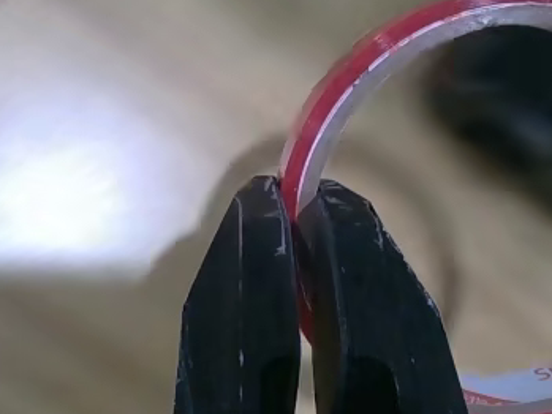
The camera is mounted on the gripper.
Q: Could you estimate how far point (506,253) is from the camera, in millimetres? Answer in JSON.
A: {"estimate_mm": 219}
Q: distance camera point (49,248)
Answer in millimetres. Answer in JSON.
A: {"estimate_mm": 167}
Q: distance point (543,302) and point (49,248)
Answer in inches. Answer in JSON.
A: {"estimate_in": 6}
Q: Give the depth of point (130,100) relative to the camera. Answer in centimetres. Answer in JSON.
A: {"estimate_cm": 18}
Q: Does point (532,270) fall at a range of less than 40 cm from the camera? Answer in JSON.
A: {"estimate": true}
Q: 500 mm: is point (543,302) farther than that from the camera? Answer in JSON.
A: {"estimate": false}
